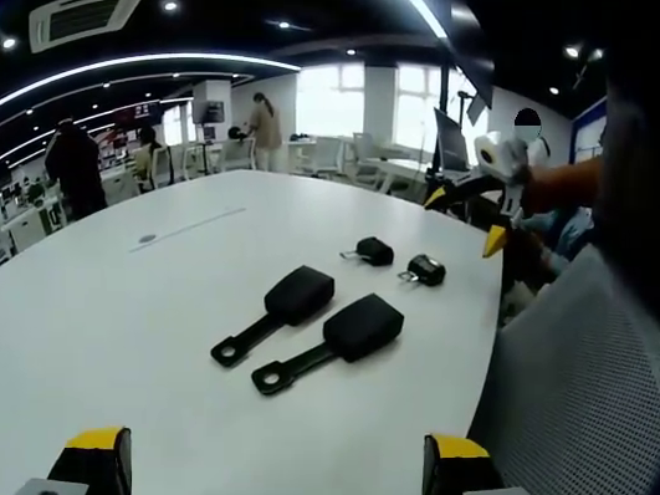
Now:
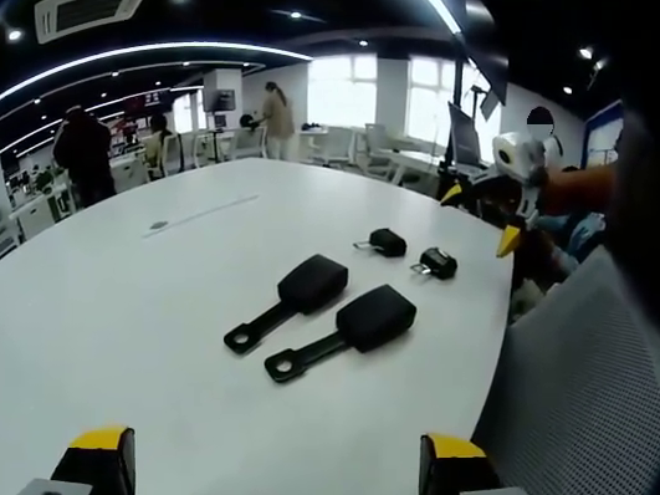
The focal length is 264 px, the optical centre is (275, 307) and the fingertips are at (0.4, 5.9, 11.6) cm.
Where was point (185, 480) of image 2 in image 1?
[178, 488]
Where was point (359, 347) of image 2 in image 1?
[347, 357]
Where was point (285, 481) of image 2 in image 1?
[275, 490]
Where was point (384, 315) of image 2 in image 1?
[372, 324]
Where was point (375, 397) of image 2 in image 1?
[365, 406]
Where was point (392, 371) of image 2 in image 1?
[381, 379]
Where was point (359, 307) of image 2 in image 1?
[346, 317]
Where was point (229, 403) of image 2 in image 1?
[218, 415]
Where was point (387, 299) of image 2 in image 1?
[374, 308]
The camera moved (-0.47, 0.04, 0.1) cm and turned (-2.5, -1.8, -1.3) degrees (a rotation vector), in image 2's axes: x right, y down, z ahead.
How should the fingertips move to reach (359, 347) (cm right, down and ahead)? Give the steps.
Same point in image 1: (347, 357)
Lens distortion: small
Corrected for the turn = (347, 357) rotated by (2.5, 1.8, 1.3) degrees = (354, 347)
Disparity in x = 354 - 359 = -5 px, too small to triangulate
Depth ~ 23.3 cm
Right of the camera ~ 7.7 cm
Down from the camera ~ 3.7 cm
From the fingertips = (right, down, depth) - fingertips = (7.7, 3.7, 23.3) - (0.4, 5.9, 11.6) = (7.3, -2.2, 11.7) cm
If I closed now, would that point be between the fingertips? no
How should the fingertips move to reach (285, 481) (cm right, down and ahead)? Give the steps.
Same point in image 1: (275, 490)
Lens distortion: too large to triangulate
Depth ~ 15.4 cm
Right of the camera ~ 0.6 cm
Down from the camera ~ 12.1 cm
From the fingertips = (right, down, depth) - fingertips = (0.6, 12.1, 15.4) - (0.4, 5.9, 11.6) = (0.2, 6.2, 3.8) cm
If I closed now, would that point be between the fingertips? no
